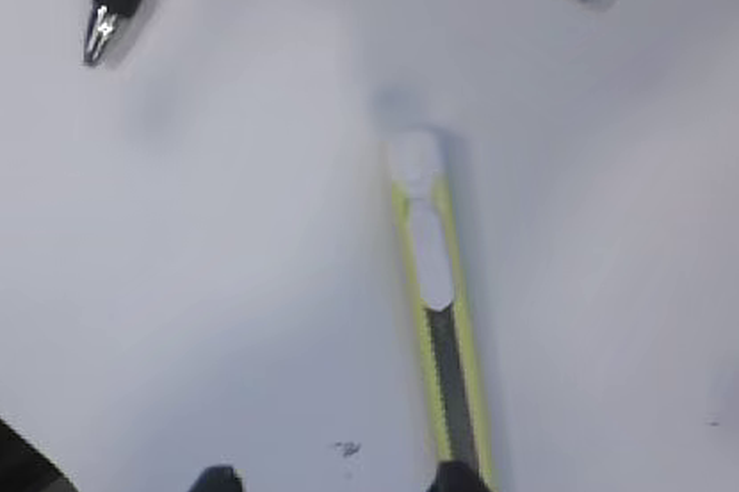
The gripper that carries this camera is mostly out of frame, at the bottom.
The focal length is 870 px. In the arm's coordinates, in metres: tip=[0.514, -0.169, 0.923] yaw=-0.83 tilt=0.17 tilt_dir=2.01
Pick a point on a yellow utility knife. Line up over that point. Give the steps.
Yellow utility knife: pixel (415, 161)
Where the gripper would land: (393, 240)
Offset right in the picture: about 0.005 m
Offset up in the picture: about 0.020 m
Picture right, in the arm's axes = (cos(yaw), sin(yaw)) = (cos(-0.83), sin(-0.83)) = (0.675, -0.738)
Picture up, in the arm's axes = (-sin(yaw), cos(yaw)) = (0.738, 0.675)
Move = offset right * picture right + offset up * picture up = 0.005 * (0.675, -0.738) + 0.020 * (0.738, 0.675) = (0.018, 0.010) m
New position = tip + move = (0.514, -0.169) + (0.018, 0.010) = (0.532, -0.159) m
Length of the move = sqrt(0.018^2 + 0.010^2) = 0.021 m
Lined up to begin with (within 0.02 m)? 0.021 >= 0.02, so no
